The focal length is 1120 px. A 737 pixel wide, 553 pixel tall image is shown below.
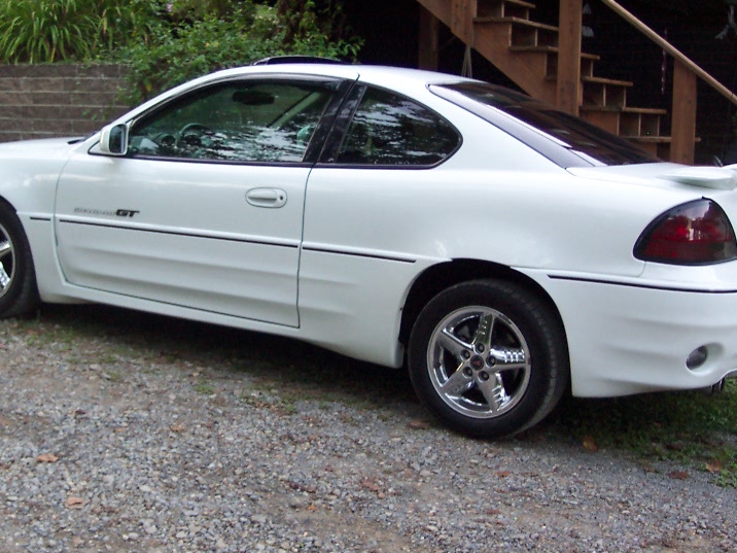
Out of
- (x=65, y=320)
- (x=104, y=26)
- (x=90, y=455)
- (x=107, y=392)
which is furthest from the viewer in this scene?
(x=104, y=26)

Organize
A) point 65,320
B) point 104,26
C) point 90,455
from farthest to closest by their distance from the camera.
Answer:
1. point 104,26
2. point 65,320
3. point 90,455

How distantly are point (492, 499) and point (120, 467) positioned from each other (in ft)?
4.86

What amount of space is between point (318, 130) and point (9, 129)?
656 centimetres

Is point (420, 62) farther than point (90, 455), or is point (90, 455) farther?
point (420, 62)

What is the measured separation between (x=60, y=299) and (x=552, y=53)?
4.62 meters

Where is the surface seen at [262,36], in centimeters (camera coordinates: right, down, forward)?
(-99, -225, 1056)

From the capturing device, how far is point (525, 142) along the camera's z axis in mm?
4983

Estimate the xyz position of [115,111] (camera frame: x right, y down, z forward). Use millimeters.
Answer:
(-2355, -1534, 10457)

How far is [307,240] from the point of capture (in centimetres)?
531

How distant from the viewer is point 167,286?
19.1 feet

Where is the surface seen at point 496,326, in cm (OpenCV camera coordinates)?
(56, 22, 492)

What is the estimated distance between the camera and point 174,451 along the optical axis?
4.66 metres

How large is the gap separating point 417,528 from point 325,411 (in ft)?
4.45

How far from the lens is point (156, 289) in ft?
19.3

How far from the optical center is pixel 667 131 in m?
12.9

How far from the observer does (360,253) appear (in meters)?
5.16

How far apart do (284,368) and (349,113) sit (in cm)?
144

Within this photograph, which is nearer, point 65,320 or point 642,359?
point 642,359

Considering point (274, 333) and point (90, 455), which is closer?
point (90, 455)

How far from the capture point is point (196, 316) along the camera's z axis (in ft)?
19.0

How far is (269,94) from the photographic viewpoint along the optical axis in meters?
5.75

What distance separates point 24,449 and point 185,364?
4.81ft
